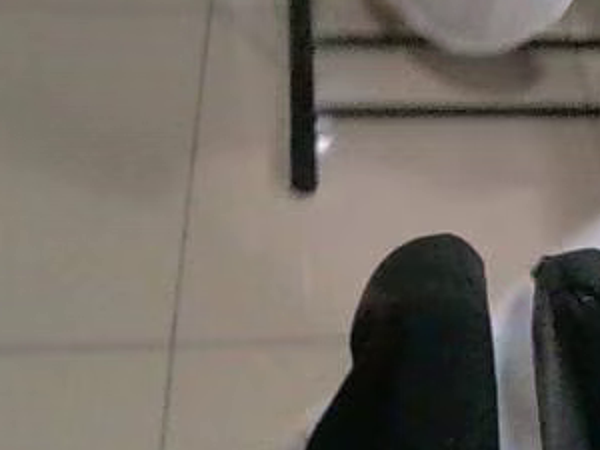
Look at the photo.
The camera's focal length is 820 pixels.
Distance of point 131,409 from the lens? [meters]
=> 0.874 meters or so.
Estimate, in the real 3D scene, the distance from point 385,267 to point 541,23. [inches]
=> Just about 33.6 inches.
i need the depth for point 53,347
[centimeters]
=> About 91.5 centimeters from the camera.
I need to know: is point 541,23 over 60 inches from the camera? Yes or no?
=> No.
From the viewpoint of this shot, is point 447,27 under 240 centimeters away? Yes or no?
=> Yes.
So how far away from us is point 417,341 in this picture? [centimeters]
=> Looks like 7.2 centimeters.
